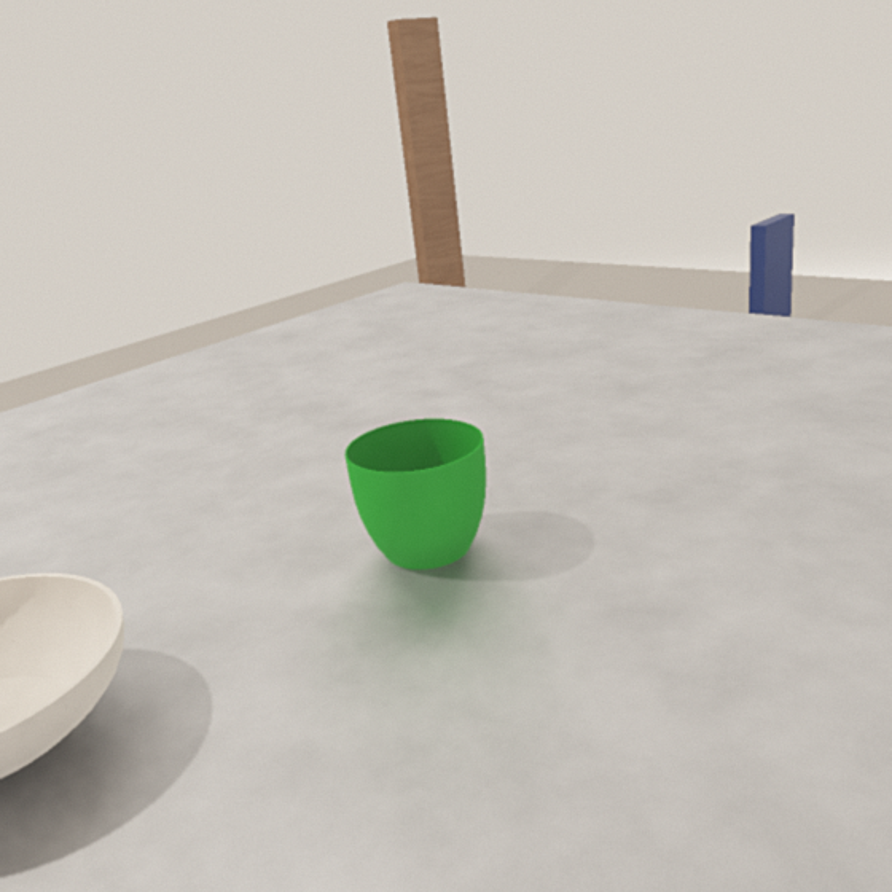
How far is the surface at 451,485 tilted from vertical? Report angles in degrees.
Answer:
1 degree
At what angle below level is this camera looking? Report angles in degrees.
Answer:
22 degrees
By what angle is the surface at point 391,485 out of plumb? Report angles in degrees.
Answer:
1 degree
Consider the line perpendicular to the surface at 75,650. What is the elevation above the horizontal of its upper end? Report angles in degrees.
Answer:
52 degrees
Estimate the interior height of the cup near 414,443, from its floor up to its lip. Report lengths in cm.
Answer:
6.1 cm
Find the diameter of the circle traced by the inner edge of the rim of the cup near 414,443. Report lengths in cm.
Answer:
7.9 cm
